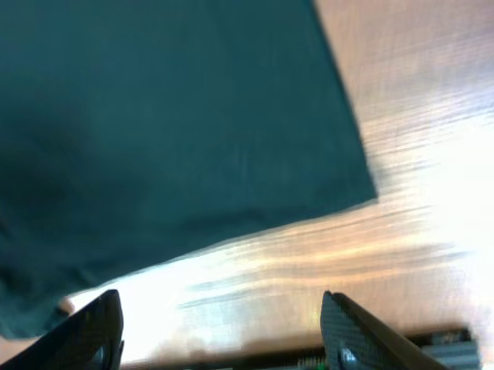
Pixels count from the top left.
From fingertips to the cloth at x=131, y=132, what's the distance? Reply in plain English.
The gap is 235mm.
